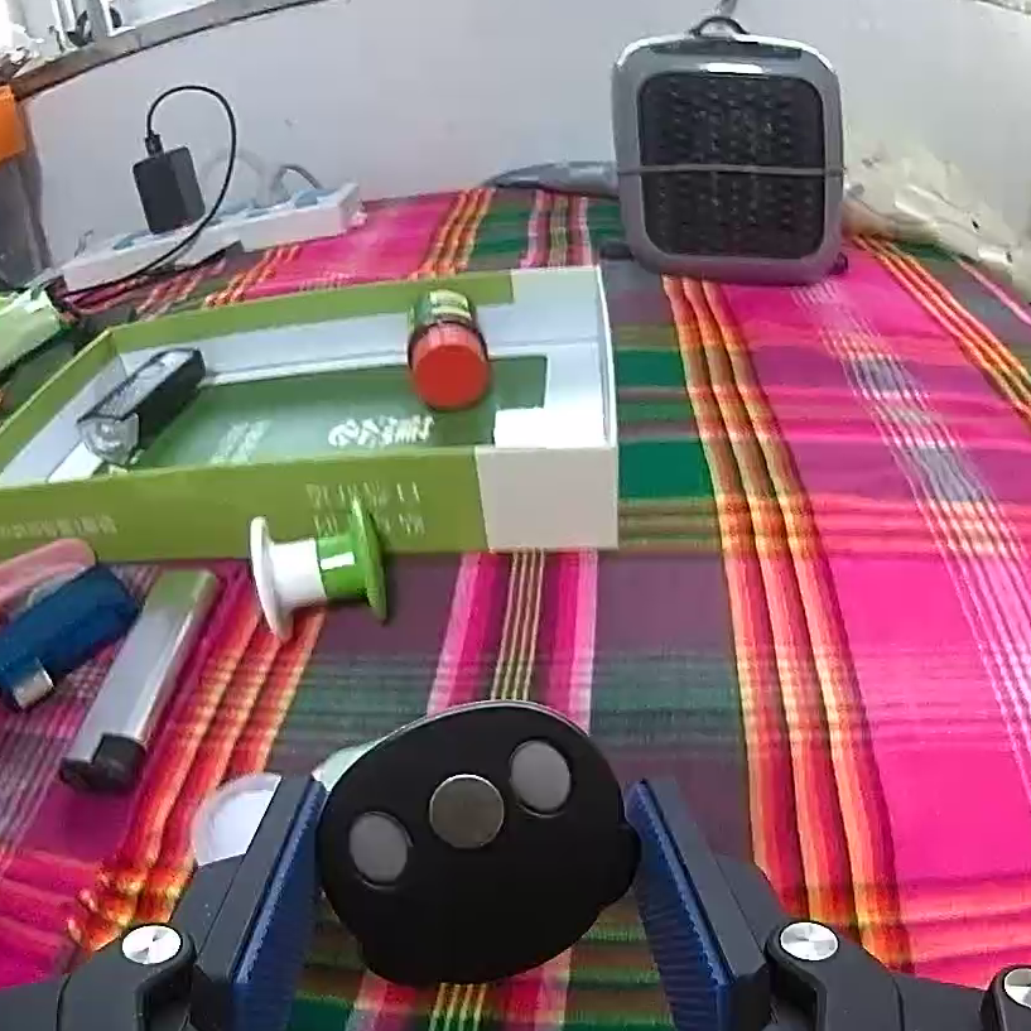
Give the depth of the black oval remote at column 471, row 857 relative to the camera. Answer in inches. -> 4.2
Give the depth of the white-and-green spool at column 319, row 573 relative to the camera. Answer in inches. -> 7.8
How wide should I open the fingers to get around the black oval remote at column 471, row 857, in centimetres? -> 4.6
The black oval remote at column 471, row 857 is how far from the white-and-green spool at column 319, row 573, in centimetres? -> 10.7
